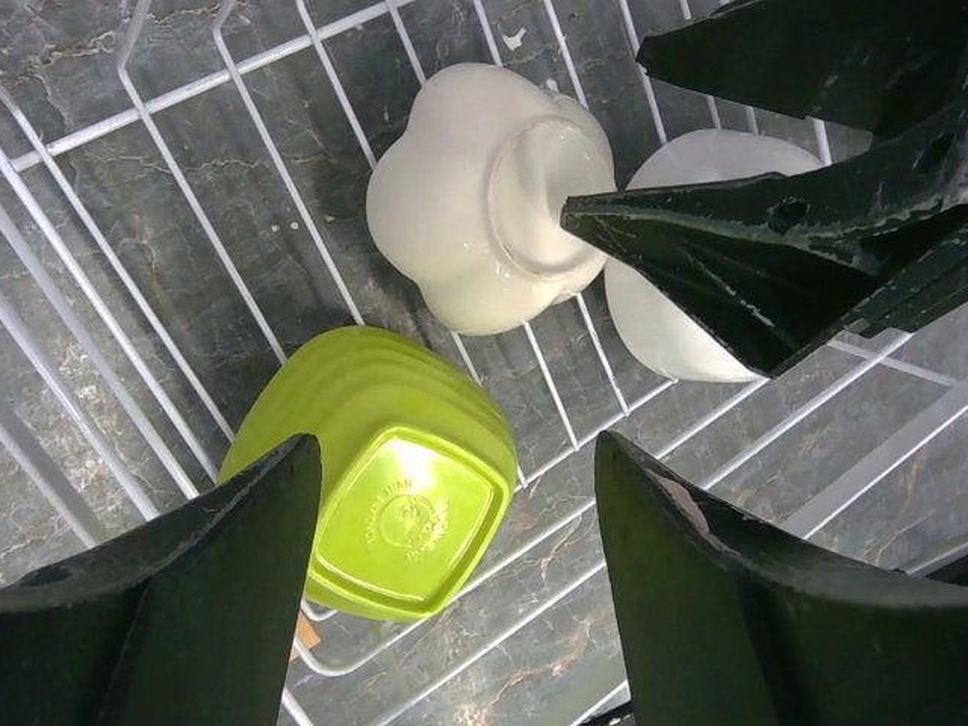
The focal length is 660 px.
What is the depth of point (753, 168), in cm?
24.4
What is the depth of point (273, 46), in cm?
23.2
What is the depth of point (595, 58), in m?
0.28
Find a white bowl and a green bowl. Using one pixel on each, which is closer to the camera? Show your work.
White bowl: at (704, 158), depth: about 25.3 cm
Green bowl: at (410, 427), depth: about 20.1 cm
Compare the depths: 20.1 < 25.3
Answer: green bowl
